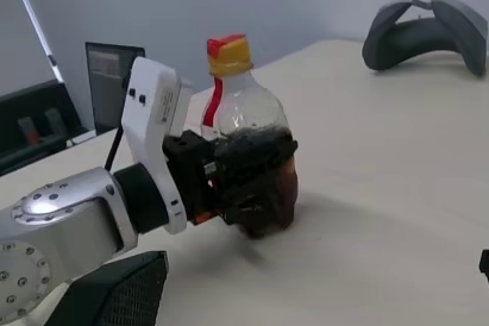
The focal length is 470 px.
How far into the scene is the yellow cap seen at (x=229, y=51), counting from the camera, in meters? ~0.316 meters
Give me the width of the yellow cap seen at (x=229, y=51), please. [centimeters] ~2.9 centimeters
